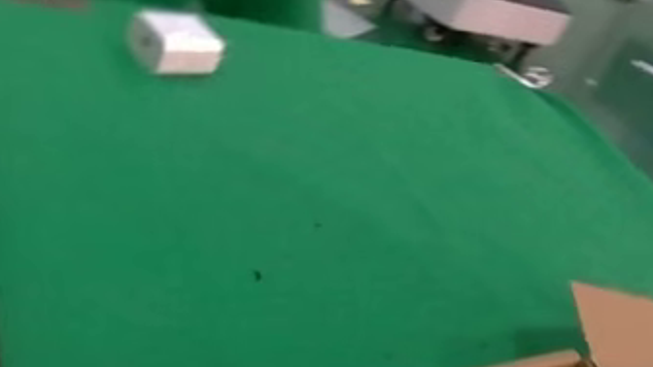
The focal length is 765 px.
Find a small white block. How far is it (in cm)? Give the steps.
Pixel: (177, 43)
Endpoints: (127, 42), (224, 42)
Apparent size = 224 - 127 = 97 px
True size ≈ 7.1 cm
Distance from the camera = focal length * true size / apparent size = 765 * 7.1 / 97 = 56.0 cm
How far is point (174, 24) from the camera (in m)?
0.557
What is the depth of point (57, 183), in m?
0.411
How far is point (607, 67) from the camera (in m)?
3.776
